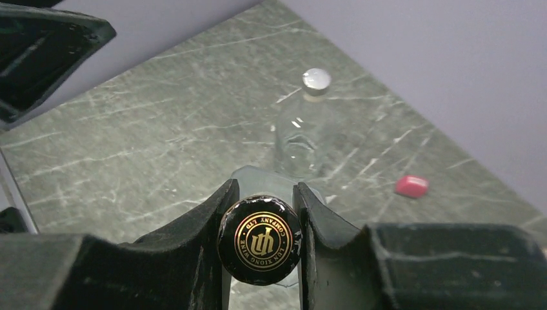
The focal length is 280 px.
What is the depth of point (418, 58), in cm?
54.0
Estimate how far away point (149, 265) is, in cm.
4.8
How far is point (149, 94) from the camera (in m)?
0.60
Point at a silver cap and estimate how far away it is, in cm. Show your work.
Position in the image: (316, 77)
Opposite edges: (302, 82), (329, 82)
Size in the image = 329 − 302 = 27 px
Actual size ≈ 3.2 cm
Distance = focal length × actual size ÷ size in the image = 280 × 3.2 ÷ 27 = 33.2 cm
